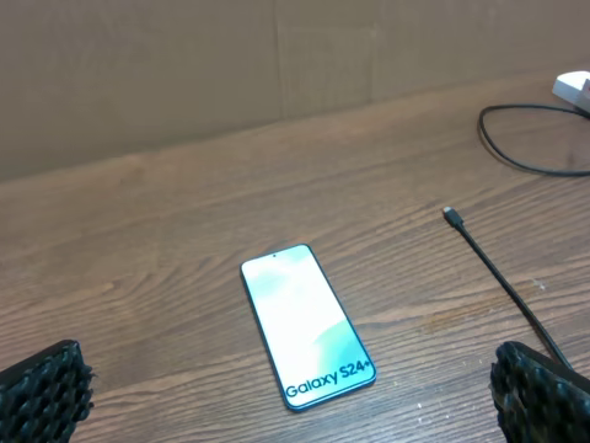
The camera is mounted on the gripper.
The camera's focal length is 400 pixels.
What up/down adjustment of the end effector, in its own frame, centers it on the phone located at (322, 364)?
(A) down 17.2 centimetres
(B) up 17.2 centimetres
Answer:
(A) down 17.2 centimetres
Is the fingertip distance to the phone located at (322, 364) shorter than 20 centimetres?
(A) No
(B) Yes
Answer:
(A) No
